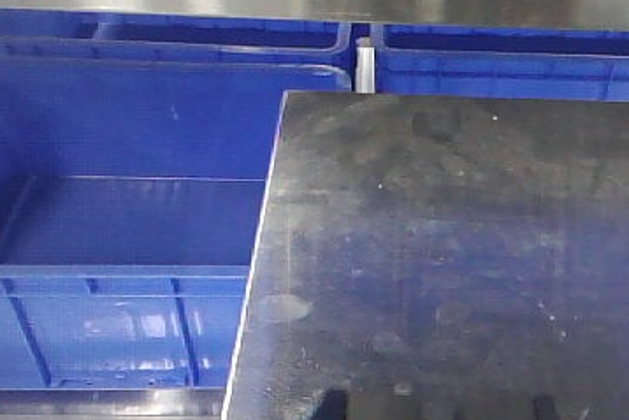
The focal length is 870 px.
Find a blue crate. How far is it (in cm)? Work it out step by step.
Location: (67, 206)
Endpoints: (102, 387), (111, 62)
Apparent size = √((111 − 102)² + (387 − 62)²) = 325 px
Real size ≈ 34.2 cm
Depth = focal length × real size ÷ apparent size = 870 × 34.2 ÷ 325 = 91.6 cm
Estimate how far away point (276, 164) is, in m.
0.45
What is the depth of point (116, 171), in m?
1.01
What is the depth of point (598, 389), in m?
0.36
